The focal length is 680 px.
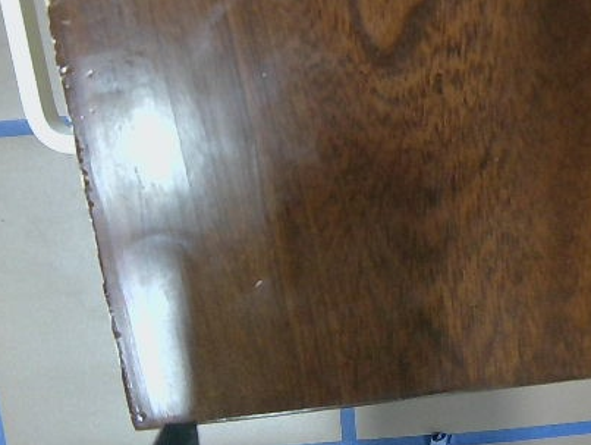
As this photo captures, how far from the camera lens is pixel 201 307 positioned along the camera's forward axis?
0.754ft

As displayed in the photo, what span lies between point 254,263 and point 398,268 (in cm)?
4.7

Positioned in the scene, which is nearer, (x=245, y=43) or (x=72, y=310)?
(x=245, y=43)

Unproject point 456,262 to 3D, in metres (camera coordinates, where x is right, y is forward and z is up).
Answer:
(0.053, 0.222, -0.013)

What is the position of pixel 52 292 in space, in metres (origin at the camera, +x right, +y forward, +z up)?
(-0.158, 0.461, -0.045)

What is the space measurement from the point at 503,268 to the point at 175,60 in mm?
124

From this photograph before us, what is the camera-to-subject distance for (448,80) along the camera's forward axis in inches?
8.10

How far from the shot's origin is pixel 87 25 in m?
0.207

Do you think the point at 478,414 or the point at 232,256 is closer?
the point at 232,256

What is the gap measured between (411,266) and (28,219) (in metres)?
0.307

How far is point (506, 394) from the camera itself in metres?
0.462

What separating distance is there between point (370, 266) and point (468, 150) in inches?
1.94

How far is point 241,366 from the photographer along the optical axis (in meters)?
0.235

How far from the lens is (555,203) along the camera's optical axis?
215 millimetres

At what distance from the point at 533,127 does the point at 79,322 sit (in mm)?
349

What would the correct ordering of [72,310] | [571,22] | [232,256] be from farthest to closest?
[72,310] → [232,256] → [571,22]

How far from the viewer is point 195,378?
9.32 inches

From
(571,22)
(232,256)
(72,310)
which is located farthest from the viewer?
(72,310)

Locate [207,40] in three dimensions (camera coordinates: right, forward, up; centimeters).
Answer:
(-2.7, 20.6, 5.5)

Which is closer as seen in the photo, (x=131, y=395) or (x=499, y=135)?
(x=499, y=135)

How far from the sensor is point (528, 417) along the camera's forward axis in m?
0.465

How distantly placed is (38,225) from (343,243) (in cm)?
28.9

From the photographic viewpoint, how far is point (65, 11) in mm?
206
